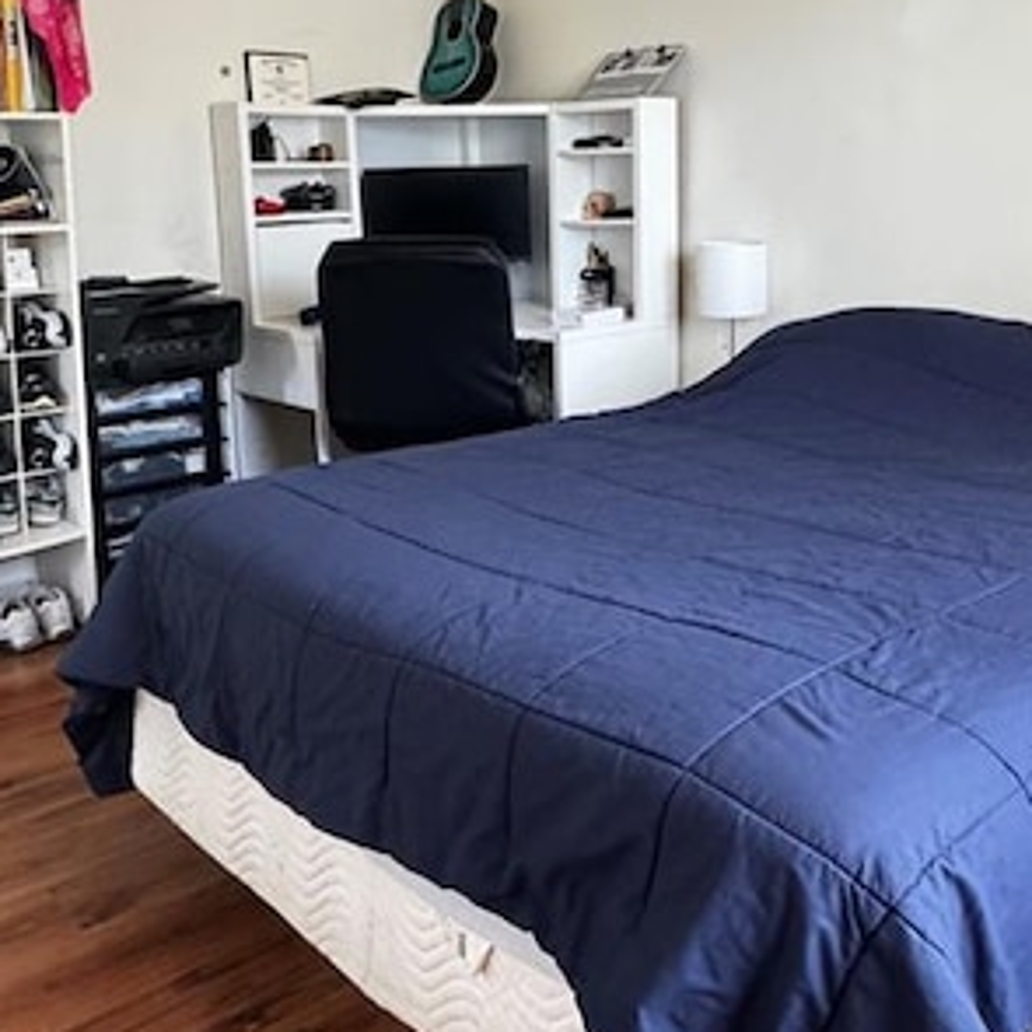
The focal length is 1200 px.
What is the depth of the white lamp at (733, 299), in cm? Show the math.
Endpoints: (728, 239), (728, 358)
True size ≈ 35.2 cm
Apparent size = 358 - 239 = 119 px
Depth = focal length × true size / apparent size = 1200 × 35.2 / 119 = 355.0 cm
